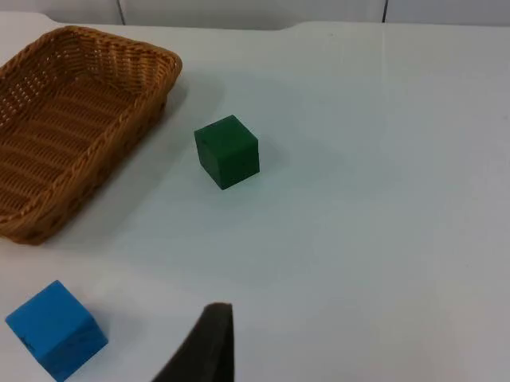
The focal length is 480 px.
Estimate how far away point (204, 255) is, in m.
0.464
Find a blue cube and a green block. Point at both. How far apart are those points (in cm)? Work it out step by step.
Blue cube: pixel (53, 325), depth ≈ 37.2 cm
Green block: pixel (227, 147), depth ≈ 48.8 cm
Difference across the image ≈ 19.6 cm
Depth difference = 48.8 − 37.2 = 11.6 cm
Total distance = √(difference across the image² + depth difference²) = √(19.6² + 11.6²) = 22.8 cm
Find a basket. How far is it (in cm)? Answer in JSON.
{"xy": [84, 91], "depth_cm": 61.8}
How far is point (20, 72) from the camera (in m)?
0.576
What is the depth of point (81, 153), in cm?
54.4
